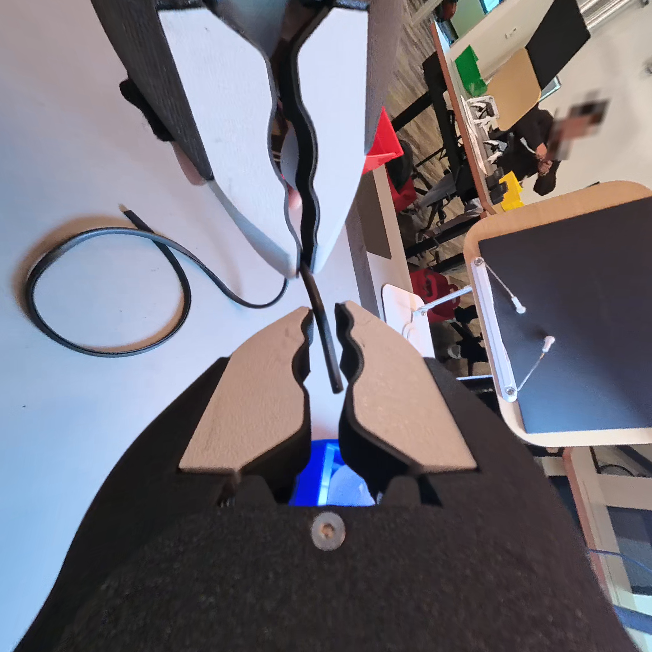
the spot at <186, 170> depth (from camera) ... 11.9 centimetres
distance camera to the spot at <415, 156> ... 315.5 centimetres
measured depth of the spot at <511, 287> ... 42.1 centimetres
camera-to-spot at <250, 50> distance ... 8.7 centimetres
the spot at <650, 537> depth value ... 164.3 centimetres
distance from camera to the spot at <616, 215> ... 38.9 centimetres
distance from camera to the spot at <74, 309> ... 21.3 centimetres
